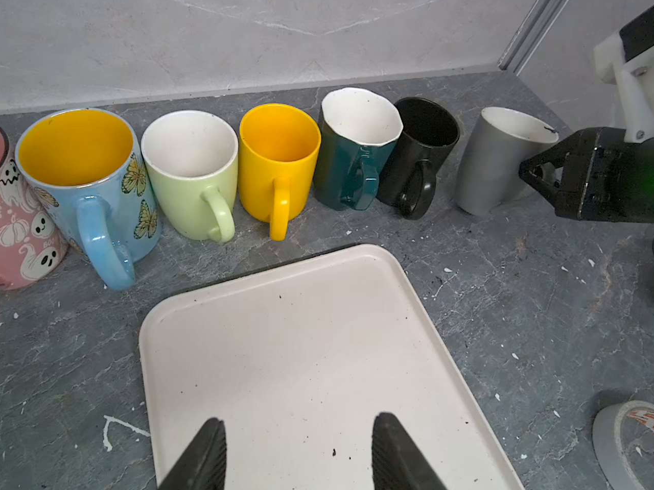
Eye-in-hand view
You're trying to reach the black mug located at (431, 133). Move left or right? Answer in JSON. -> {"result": "right"}
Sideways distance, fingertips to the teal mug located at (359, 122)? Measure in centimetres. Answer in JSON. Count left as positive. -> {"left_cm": -7}
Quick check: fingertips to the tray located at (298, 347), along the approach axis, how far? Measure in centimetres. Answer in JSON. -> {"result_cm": 19}
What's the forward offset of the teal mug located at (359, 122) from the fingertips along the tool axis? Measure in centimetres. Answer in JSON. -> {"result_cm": 35}
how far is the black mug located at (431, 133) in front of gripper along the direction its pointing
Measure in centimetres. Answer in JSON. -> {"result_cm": 37}
